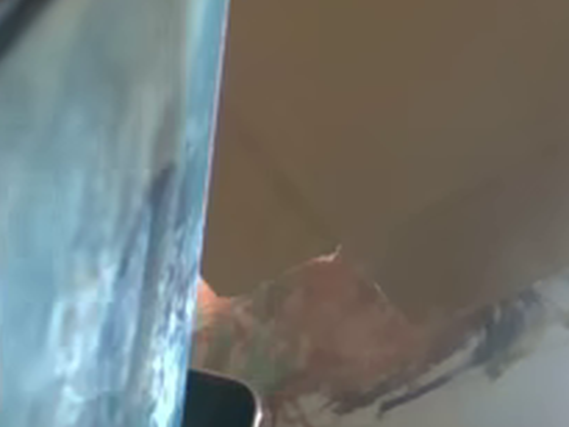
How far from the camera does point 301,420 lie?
2.963m

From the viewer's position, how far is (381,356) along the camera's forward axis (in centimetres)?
280.3

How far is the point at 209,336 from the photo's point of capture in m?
2.779

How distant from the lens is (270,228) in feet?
3.152

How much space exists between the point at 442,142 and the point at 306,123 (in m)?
0.129

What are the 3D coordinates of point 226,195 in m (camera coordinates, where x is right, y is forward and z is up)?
(-0.064, 0.943, 0.019)

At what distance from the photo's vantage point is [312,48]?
0.848 meters

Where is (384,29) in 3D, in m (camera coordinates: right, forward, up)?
(0.085, 0.835, 0.165)

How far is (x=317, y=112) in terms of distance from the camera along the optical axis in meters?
0.883

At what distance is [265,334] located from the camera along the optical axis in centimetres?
276.6

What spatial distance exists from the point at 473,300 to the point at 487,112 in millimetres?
221

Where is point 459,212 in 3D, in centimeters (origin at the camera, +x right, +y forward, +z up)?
(16.8, 93.0, 0.1)

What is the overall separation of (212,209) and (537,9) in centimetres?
36.4

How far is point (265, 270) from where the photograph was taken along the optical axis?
3.259 feet

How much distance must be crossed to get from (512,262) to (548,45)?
23.2 centimetres

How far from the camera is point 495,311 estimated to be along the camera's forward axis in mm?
2718

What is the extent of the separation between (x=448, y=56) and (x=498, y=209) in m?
0.171
